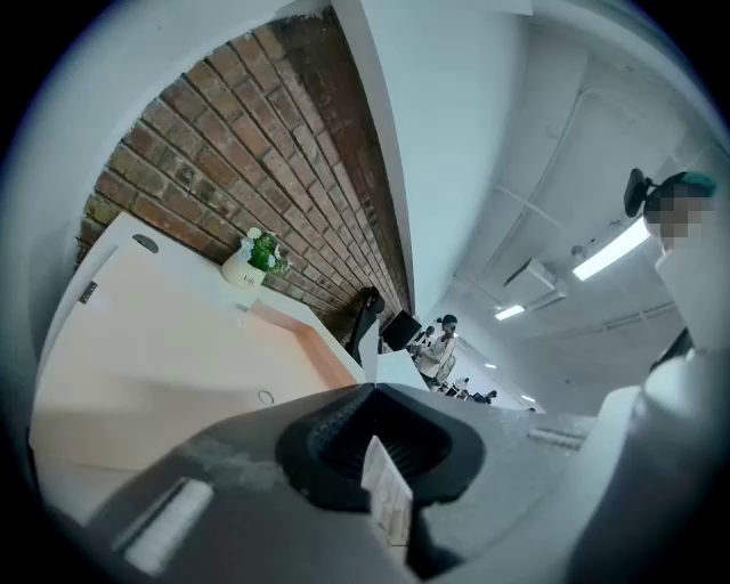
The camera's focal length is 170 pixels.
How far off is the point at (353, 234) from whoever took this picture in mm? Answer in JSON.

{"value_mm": 799}

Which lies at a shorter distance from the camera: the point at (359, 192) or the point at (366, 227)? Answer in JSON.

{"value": "point at (359, 192)"}

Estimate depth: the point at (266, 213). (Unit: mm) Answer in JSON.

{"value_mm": 451}

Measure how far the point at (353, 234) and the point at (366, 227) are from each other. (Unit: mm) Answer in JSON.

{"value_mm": 90}

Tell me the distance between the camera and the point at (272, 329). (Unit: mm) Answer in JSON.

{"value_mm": 410}

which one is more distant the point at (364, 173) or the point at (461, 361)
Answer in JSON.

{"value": "point at (461, 361)"}

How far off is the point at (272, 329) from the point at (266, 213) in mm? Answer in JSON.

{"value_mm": 344}

